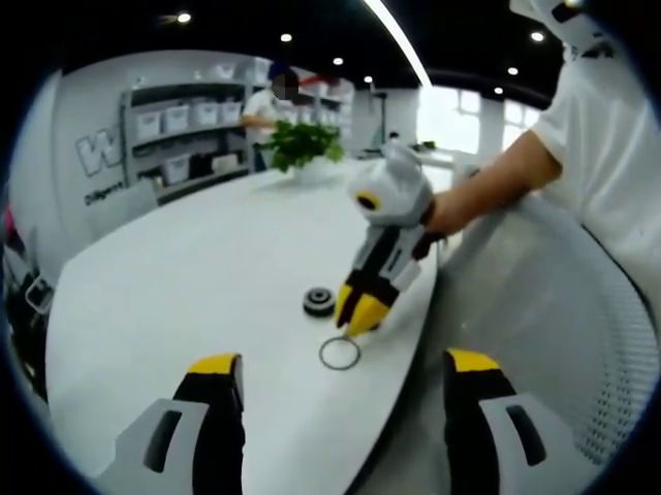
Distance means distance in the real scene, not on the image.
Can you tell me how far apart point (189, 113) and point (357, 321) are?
2.447 m

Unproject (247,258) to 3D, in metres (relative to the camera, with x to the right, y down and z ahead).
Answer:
(-0.175, 0.011, 0.399)

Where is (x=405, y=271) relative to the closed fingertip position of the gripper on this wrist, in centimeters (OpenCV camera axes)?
(6.0, -4.0, 8.5)

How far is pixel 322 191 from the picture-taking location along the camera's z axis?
2.713ft

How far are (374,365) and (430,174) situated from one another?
137.6cm

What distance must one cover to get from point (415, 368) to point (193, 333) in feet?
0.942

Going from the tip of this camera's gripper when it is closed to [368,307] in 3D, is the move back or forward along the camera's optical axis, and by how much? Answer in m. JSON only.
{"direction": "forward", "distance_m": 0.091}

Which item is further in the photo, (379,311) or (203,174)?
(203,174)

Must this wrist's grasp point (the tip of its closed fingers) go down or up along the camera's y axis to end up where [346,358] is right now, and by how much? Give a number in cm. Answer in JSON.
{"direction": "down", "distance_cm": 5.6}

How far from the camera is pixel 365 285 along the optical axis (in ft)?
0.792

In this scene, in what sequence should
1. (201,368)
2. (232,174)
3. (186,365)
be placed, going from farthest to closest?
(232,174) > (186,365) > (201,368)

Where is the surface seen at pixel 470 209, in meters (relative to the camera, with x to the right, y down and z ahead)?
(0.165, -0.053, 0.235)

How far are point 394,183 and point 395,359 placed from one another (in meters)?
0.183

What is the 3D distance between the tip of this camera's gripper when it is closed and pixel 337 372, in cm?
11.0

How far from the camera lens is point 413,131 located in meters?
4.271

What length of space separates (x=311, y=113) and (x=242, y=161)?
147.4 cm

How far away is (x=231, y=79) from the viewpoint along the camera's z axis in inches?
63.43

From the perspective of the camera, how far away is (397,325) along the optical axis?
0.258 metres

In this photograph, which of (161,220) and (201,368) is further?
(161,220)

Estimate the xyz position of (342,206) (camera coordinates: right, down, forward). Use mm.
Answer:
(14, -139, 654)

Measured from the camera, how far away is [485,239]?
27.8cm

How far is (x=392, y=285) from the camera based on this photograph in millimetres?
205

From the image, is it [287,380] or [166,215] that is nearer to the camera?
[287,380]

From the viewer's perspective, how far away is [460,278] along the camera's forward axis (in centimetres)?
30.4

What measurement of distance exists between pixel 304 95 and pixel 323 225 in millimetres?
3373

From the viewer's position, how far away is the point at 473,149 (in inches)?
146.18

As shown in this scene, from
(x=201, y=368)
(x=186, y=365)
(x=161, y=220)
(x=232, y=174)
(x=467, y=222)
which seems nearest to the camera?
(x=201, y=368)
